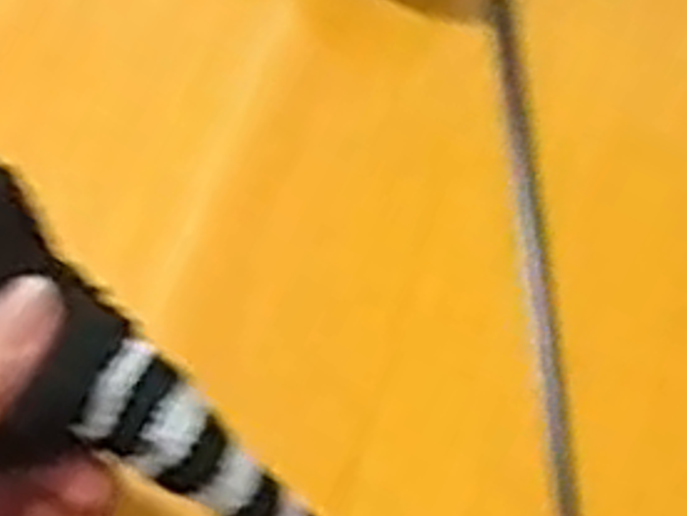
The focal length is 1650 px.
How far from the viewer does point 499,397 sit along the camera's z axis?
432 millimetres

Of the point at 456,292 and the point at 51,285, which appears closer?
the point at 51,285

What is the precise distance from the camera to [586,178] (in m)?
0.467

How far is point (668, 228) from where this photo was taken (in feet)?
1.513

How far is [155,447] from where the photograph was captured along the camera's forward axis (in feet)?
1.107

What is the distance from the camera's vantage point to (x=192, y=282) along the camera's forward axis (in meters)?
0.449

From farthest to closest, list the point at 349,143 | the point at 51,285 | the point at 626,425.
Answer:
the point at 349,143 > the point at 626,425 > the point at 51,285

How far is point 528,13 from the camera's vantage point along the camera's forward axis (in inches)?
19.60

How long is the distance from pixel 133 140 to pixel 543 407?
0.465 ft

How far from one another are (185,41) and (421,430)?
147 mm

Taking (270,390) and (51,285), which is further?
(270,390)

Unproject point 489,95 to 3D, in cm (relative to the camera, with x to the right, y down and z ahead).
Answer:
(4.2, -4.7, 48.4)

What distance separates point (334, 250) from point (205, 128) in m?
0.057

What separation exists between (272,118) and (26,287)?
0.145 metres

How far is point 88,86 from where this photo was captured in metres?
0.486

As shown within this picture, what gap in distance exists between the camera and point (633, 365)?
17.25 inches

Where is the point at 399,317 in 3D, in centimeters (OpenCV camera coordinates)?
(1.5, 1.6, 44.3)

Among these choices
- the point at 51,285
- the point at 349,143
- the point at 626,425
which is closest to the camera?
the point at 51,285

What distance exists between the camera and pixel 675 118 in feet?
1.577

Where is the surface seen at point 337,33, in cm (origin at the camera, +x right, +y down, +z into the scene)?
(-0.2, -6.8, 50.2)

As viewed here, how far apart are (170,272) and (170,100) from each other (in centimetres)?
6.1

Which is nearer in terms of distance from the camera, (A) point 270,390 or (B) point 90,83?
(A) point 270,390

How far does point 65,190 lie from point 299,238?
6.8 centimetres
